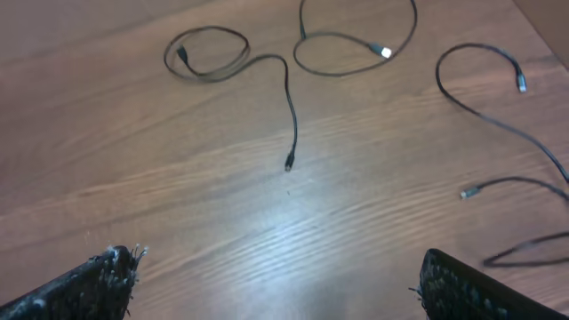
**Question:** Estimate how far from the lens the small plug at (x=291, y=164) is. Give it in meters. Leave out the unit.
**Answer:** 0.505

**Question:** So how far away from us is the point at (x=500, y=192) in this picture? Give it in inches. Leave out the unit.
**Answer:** 17.7

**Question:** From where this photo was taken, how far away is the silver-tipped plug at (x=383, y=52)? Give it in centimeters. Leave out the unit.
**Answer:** 55.6

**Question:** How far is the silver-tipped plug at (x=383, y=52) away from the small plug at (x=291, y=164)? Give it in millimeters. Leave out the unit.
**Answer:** 286

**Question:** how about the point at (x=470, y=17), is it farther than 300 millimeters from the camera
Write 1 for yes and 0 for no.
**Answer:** 1

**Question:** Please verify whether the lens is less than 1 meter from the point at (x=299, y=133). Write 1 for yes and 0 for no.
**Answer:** 1

